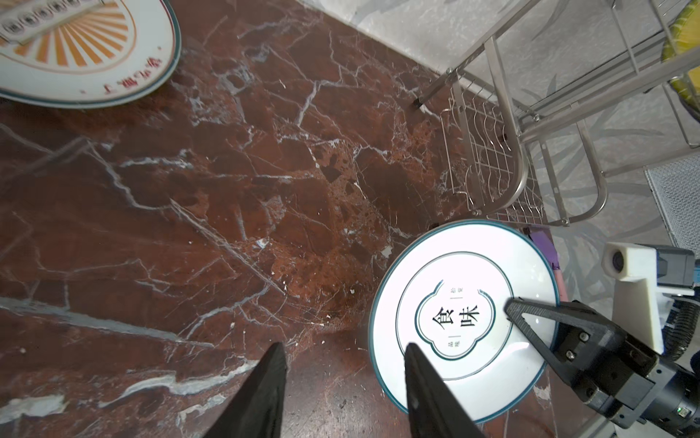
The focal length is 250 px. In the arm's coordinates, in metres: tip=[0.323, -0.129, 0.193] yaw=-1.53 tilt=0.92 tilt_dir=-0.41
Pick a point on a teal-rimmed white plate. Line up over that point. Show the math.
Teal-rimmed white plate: pixel (461, 326)
Spot straight below the gripper: (252, 329)
Offset right in the picture ≈ 0.192 m
Offset up in the picture ≈ 0.001 m
Picture right, in the arm's axes = (cos(yaw), sin(yaw)) = (cos(-1.53), sin(-1.53)) = (0.041, -0.999)
Picture up, in the arm's axes = (-sin(yaw), cos(yaw)) = (0.999, 0.041)
Move = offset right * picture right + offset up * picture up = 0.192 * (0.041, -0.999) + 0.001 * (0.999, 0.041) = (0.009, -0.192) m
Goal = tip + move = (0.323, -0.129) + (0.009, -0.192) = (0.332, -0.321) m
Distance to move = sqrt(0.009^2 + (-0.192)^2) = 0.192 m
Already lined up (within 0.02 m)? 0.192 >= 0.02, so no
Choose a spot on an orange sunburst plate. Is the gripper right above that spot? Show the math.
Orange sunburst plate: pixel (76, 50)
Spot straight below the gripper: (252, 329)
Offset right in the picture ≈ -0.181 m
Offset up in the picture ≈ 0.225 m
Picture right, in the arm's axes = (cos(yaw), sin(yaw)) = (cos(-1.53), sin(-1.53)) = (0.041, -0.999)
Picture up, in the arm's axes = (-sin(yaw), cos(yaw)) = (0.999, 0.041)
Move = offset right * picture right + offset up * picture up = -0.181 * (0.041, -0.999) + 0.225 * (0.999, 0.041) = (0.217, 0.190) m
Goal = tip + move = (0.323, -0.129) + (0.217, 0.190) = (0.540, 0.061) m
Distance to move = sqrt(0.217^2 + 0.190^2) = 0.288 m
Lined up (within 0.02 m)? 0.288 >= 0.02, so no
